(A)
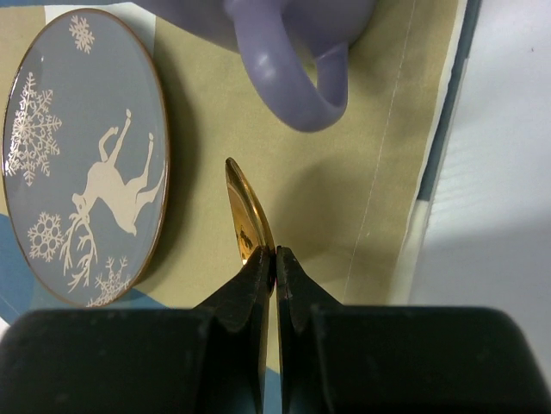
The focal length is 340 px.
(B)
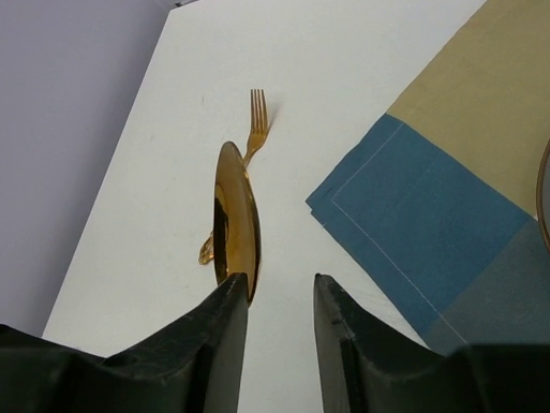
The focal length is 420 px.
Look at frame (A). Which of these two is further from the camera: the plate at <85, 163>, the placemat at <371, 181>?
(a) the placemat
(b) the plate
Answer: b
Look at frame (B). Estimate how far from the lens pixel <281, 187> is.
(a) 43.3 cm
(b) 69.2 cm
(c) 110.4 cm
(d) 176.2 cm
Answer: a
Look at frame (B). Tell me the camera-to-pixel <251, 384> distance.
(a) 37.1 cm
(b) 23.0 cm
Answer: a
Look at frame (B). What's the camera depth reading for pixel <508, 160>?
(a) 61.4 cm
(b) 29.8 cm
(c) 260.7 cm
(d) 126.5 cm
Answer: b
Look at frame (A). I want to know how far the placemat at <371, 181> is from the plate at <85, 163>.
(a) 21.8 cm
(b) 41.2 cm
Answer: a
